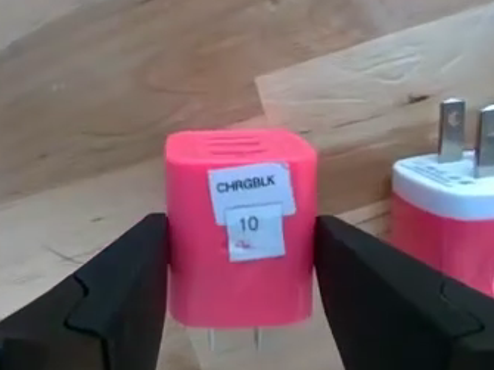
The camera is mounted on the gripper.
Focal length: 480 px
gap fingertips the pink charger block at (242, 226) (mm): 12
